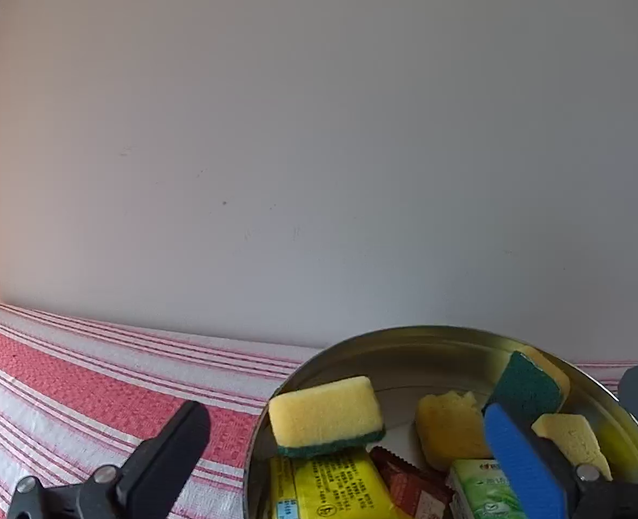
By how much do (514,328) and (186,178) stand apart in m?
0.315

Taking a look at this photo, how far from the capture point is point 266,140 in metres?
0.235

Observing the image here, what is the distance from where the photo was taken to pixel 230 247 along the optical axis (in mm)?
265

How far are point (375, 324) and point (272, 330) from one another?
0.090 meters

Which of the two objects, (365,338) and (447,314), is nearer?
(365,338)

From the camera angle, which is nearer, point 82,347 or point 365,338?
point 365,338

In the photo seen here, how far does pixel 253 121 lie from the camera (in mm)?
231

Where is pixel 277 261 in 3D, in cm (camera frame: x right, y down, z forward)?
(-3.3, 0.2, 26.5)

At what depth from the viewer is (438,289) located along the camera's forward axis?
0.851 ft

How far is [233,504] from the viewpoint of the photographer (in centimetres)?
13.6

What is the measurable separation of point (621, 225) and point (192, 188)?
388 mm

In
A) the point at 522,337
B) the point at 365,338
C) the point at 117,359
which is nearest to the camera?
the point at 365,338

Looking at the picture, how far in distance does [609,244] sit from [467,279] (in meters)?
0.158

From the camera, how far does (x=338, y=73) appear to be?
213 millimetres

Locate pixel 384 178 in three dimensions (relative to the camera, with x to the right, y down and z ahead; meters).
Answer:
(0.047, -0.060, 0.236)

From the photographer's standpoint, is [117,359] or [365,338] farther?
[117,359]

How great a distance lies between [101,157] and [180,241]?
117 millimetres

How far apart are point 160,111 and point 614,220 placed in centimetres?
40.9

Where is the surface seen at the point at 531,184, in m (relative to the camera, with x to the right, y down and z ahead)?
(0.166, -0.067, 0.221)

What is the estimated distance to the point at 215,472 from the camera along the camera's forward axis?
6.11 inches

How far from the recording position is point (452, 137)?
0.719 feet

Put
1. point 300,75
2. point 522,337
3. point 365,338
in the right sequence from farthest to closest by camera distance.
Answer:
point 522,337
point 300,75
point 365,338

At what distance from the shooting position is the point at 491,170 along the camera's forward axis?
0.732 feet
